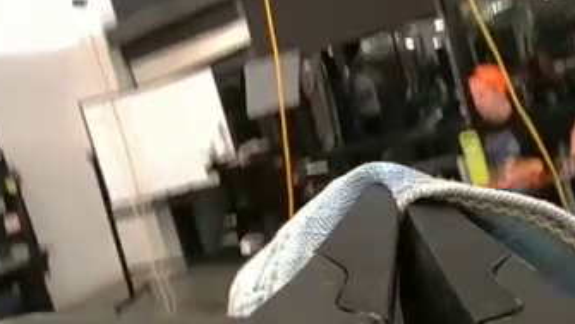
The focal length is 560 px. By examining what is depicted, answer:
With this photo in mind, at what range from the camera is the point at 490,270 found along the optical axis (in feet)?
0.23

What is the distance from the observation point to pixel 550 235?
0.10 m

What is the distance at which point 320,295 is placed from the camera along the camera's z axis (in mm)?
66

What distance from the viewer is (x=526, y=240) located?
0.10 m

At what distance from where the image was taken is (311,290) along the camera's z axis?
0.07 m

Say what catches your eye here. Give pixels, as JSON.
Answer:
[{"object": "light blue garment", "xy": [351, 186]}]

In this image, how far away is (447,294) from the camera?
0.07 m

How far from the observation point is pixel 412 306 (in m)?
0.09

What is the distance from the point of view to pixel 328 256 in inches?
2.96
